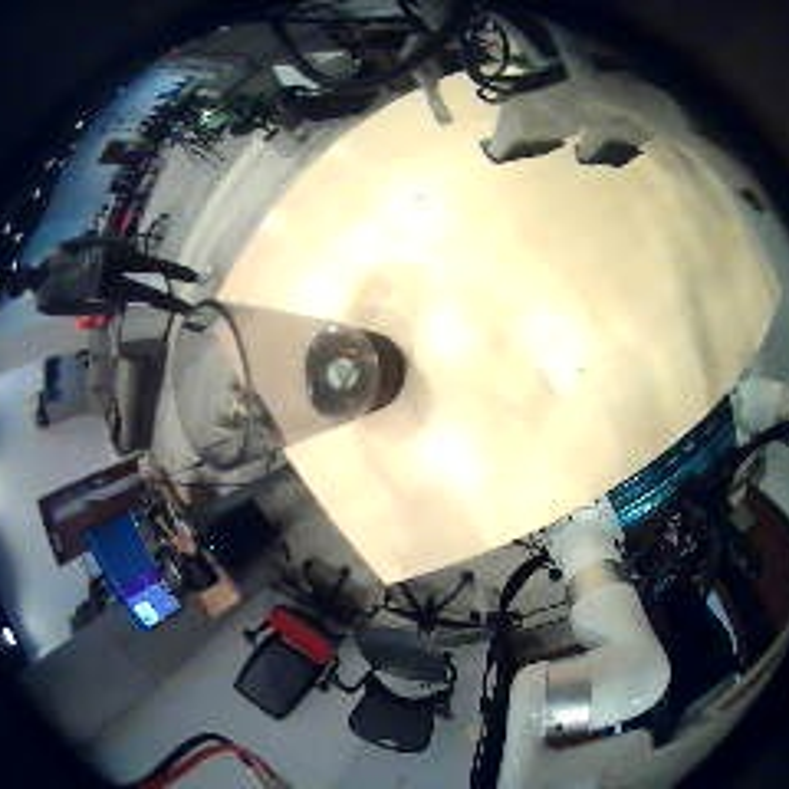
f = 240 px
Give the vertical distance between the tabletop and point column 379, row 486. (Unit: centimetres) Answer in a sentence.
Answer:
Point column 379, row 486 is 0.0 centimetres above the tabletop.
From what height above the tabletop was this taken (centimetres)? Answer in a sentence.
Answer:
The lens's height over the tabletop is 34.3 centimetres.
